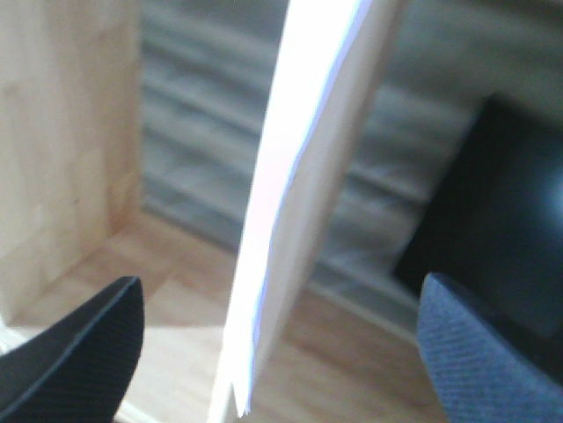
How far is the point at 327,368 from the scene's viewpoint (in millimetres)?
613

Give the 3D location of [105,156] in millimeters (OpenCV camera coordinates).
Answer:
(-251, -59, 632)

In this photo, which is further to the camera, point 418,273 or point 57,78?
point 418,273

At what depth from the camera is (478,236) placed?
21.62 inches

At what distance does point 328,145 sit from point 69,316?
20.4 cm

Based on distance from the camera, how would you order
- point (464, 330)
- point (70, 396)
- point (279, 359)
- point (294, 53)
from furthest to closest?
point (279, 359)
point (294, 53)
point (464, 330)
point (70, 396)

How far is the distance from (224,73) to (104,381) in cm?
63.1

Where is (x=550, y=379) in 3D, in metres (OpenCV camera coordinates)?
(0.046, 0.031, 0.074)

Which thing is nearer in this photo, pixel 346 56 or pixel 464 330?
pixel 464 330

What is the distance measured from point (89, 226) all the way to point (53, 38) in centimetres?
28.1

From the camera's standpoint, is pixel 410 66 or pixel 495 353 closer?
pixel 495 353

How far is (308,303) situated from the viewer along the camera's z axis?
2.332ft

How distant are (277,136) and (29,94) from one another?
1.355 feet

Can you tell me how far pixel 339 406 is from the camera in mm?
577

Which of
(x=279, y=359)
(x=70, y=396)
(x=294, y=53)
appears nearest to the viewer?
(x=70, y=396)

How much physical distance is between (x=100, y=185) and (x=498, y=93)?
553 mm

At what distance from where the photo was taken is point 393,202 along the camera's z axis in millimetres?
672

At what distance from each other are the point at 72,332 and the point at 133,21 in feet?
1.933

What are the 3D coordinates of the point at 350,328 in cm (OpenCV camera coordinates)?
(11.0, 20.4, 68.3)

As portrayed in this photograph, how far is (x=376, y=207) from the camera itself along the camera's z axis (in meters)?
0.683

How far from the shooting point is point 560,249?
46.9 centimetres

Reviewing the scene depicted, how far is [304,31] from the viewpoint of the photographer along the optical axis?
15.4 cm

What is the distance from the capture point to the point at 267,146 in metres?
0.174
